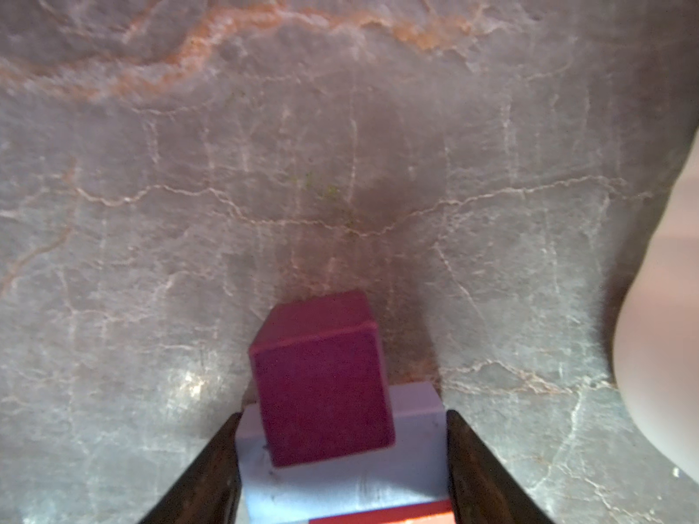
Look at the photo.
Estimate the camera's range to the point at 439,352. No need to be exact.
I'd say 98 millimeters.
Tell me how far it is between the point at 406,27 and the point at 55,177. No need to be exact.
I get 107 millimeters.
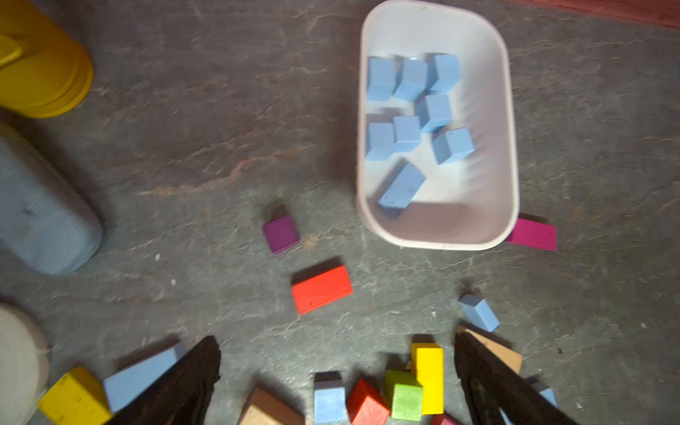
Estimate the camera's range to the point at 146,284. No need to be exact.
I'd say 240 millimeters.
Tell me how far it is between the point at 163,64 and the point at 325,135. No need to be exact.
I get 201 millimeters.
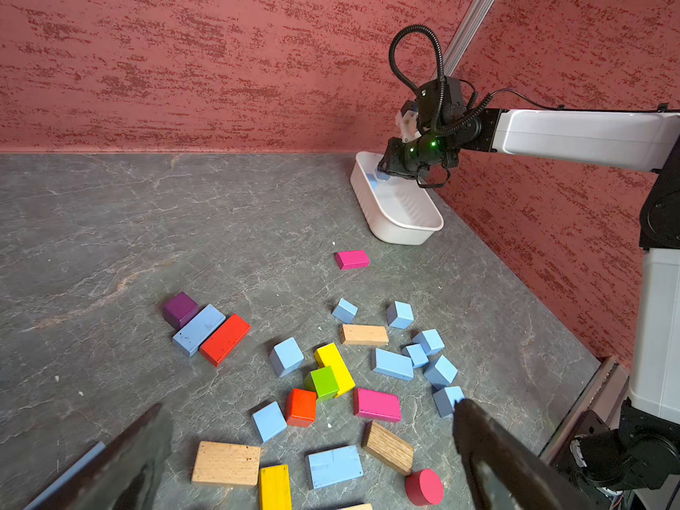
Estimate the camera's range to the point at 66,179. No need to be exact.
I'd say 406 millimeters.
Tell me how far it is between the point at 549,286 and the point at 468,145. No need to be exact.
I get 466 millimeters.
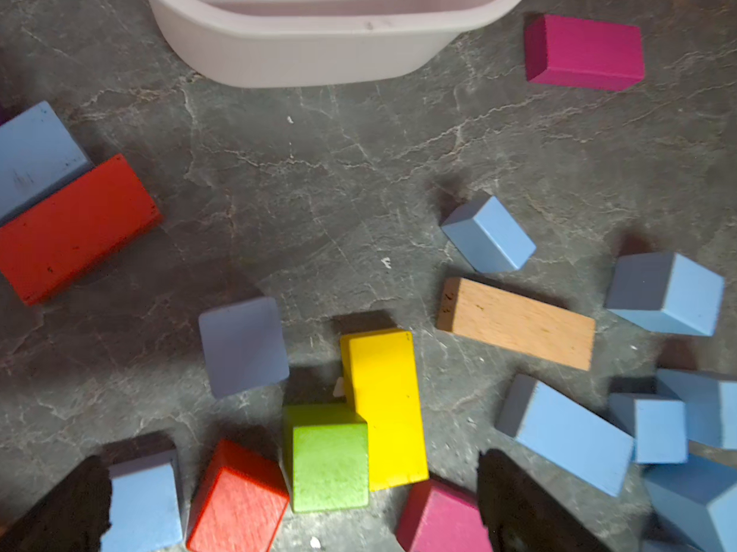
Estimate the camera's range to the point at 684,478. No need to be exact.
I'd say 240 millimeters.
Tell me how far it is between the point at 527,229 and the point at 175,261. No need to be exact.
I get 181 millimeters.
